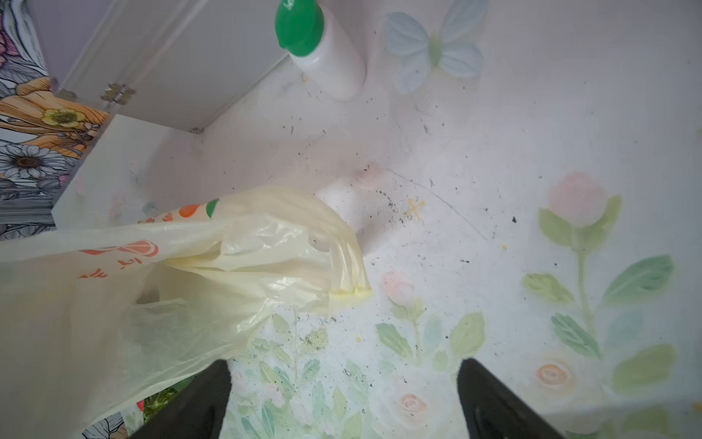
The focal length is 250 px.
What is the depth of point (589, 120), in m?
0.213
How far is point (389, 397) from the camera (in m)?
0.316
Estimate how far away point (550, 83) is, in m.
0.221
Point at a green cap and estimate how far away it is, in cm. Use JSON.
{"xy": [299, 26], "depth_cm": 19.7}
